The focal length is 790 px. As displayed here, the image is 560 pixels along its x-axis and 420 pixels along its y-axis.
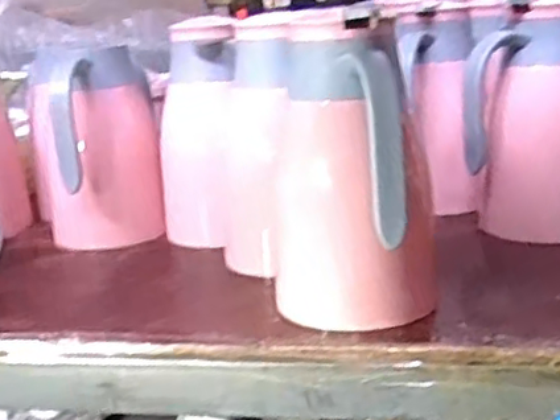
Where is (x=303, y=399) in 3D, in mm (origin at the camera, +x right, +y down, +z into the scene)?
(18, 146, 608)

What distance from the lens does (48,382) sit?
2.103ft

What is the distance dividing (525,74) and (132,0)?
4.949 ft

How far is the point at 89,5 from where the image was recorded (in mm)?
1955

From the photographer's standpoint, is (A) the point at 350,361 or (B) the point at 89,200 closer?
(A) the point at 350,361

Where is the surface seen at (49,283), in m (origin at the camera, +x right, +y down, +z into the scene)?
(-0.252, 0.080, 0.872)

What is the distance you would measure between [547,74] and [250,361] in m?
0.438

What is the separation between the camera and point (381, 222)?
1.865 feet

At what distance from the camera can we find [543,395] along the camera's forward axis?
57.0 centimetres

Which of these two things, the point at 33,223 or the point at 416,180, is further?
the point at 33,223

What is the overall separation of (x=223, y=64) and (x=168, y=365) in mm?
357

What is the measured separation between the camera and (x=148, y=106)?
3.189 feet

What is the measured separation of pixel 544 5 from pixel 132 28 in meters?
1.237

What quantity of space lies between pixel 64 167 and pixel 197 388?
0.337 m

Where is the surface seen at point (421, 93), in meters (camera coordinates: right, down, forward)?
(0.166, -0.137, 0.921)

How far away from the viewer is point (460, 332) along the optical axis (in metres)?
0.612

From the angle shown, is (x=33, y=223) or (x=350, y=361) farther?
(x=33, y=223)

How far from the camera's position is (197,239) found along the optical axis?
0.920 m

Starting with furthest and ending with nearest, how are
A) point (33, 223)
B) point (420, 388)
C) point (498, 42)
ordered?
point (33, 223) > point (498, 42) > point (420, 388)

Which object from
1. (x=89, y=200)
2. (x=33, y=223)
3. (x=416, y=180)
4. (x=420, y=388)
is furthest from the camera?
(x=33, y=223)

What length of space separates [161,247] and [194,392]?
32.5 centimetres

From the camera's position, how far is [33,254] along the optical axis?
3.049 feet

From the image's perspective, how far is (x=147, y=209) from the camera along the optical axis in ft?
3.115
